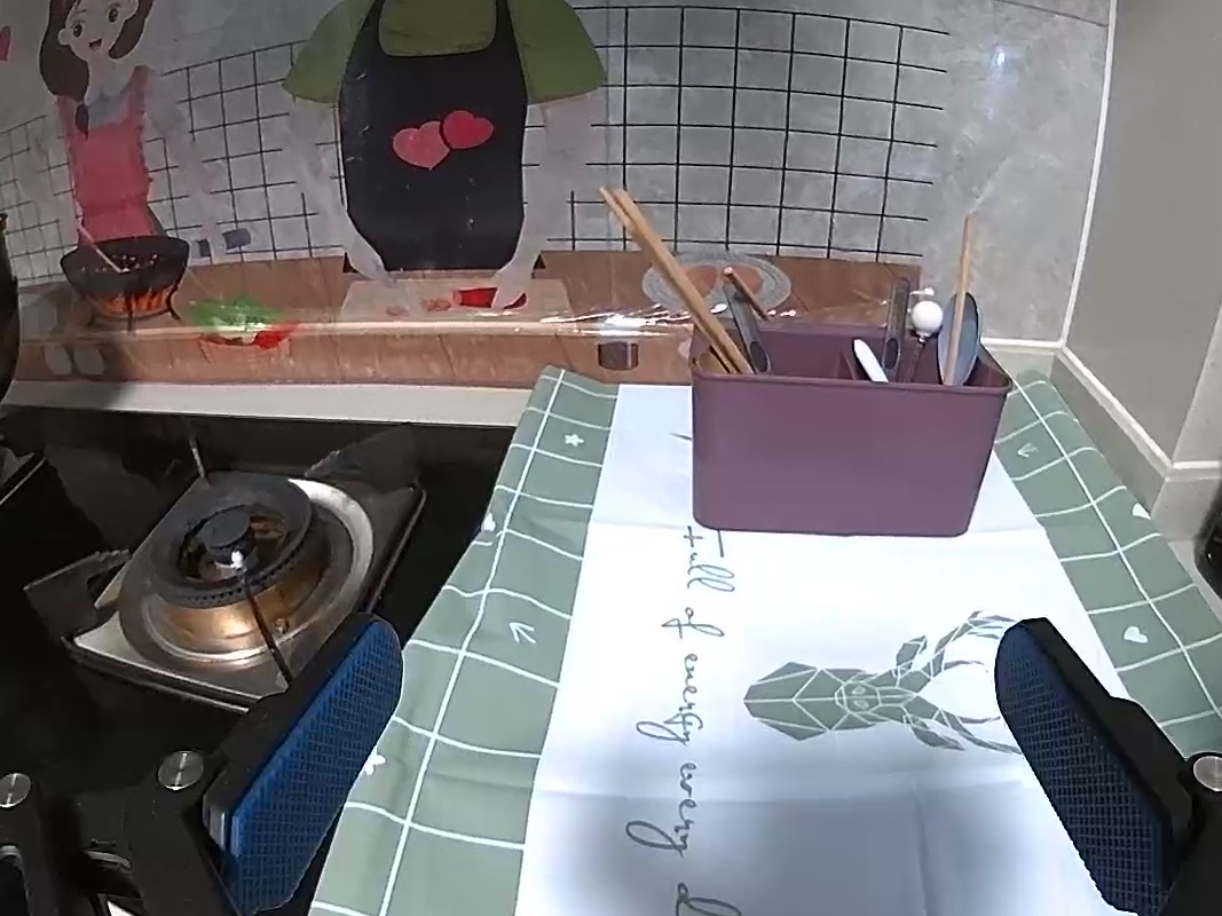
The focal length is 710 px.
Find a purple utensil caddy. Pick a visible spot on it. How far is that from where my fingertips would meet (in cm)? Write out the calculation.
Where the fingertips would meet: pixel (695, 592), depth ≈ 13.1 cm
Purple utensil caddy: pixel (797, 448), depth ≈ 39.9 cm
Forward = object depth − fingertip depth = 39.9 − 13.1 = 26.8 cm
Right of the fingertips ≈ 5.8 cm
Down from the fingertips ≈ -1.2 cm
Straight-line distance = √(forward² + right² + down²) = √(26.8² + 5.8² + (-1.2)²) = 27.4 cm
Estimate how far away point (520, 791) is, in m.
0.258
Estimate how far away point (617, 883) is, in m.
0.226
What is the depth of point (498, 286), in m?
0.559
